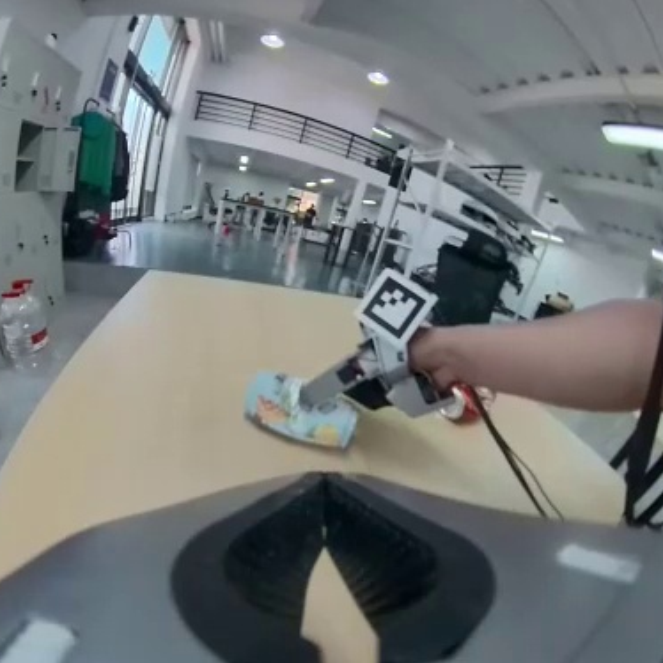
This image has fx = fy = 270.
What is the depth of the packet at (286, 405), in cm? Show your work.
Physical span: about 15.1 cm
Opposite edges: (248, 391), (354, 431)
Apparent span = sqrt((354 - 248)^2 + (431 - 391)^2) = 113 px
Depth = focal length * physical span / apparent span = 270 * 15.1 / 113 = 36.1 cm
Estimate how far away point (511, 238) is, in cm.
222.5
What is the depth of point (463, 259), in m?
1.265
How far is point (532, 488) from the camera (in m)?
0.328
